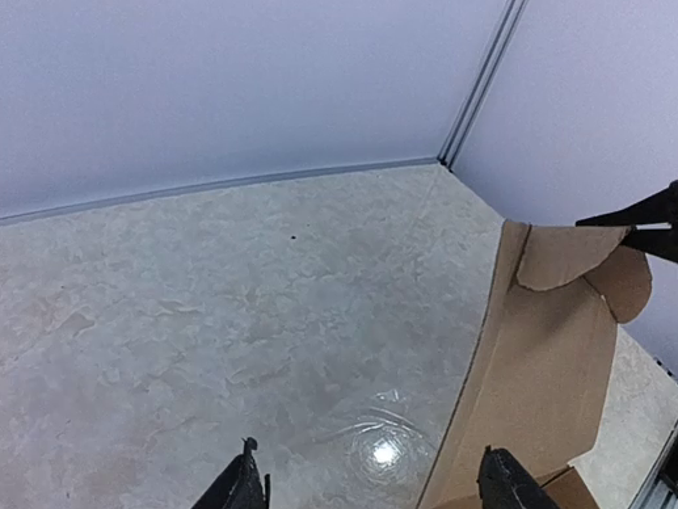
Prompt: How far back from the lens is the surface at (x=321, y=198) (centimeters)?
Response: 75.1 cm

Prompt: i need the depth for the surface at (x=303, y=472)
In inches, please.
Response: 15.7 in

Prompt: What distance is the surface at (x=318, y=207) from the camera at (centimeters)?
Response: 73.1 cm

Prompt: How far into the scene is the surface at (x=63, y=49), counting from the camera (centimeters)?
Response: 45.1 cm

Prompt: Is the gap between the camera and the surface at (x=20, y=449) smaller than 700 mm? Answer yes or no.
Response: Yes

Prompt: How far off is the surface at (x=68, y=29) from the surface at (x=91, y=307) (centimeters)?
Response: 32.5 cm

